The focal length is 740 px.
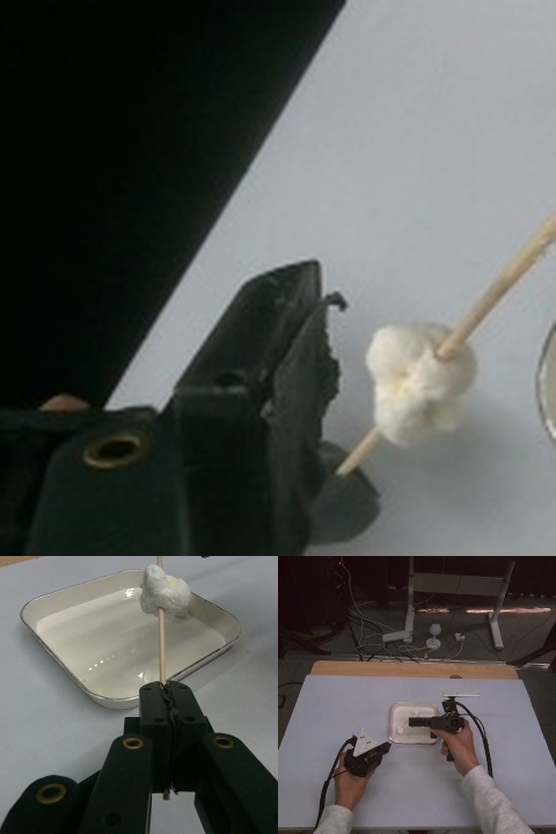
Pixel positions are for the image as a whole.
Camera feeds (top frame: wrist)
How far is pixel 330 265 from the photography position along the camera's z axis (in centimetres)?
35.4

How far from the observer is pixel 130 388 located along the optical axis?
48.4 cm

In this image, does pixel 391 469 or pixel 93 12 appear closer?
pixel 391 469

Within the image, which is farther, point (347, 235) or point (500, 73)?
point (347, 235)

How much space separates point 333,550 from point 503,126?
17.7 cm

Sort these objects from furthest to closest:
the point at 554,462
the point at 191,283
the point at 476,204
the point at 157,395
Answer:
the point at 191,283 > the point at 157,395 > the point at 476,204 > the point at 554,462

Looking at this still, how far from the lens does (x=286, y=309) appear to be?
0.091 m

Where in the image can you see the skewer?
[527, 259]

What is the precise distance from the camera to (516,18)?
0.316m

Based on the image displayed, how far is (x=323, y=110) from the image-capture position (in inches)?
17.26

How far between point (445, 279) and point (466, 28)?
14.1 cm

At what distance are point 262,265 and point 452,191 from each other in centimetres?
14.0

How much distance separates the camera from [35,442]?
8.66 inches

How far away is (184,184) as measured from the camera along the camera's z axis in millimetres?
1060

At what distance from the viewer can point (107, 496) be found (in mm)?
66

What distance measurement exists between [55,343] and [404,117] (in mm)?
844

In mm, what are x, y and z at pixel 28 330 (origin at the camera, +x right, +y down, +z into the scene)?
(-332, 72, 1084)

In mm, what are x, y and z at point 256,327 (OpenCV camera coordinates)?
(-2, 6, 87)
